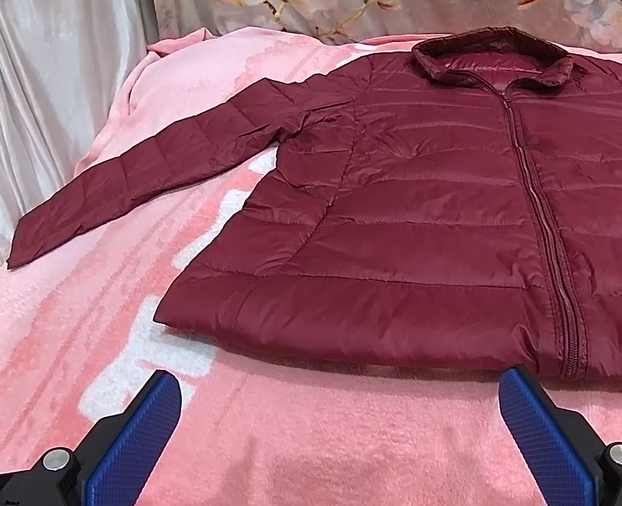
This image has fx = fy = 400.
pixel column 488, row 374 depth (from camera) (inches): 8
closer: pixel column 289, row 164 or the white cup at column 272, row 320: No white cup visible.
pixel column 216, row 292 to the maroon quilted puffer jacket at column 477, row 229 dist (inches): 7
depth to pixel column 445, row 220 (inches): 11
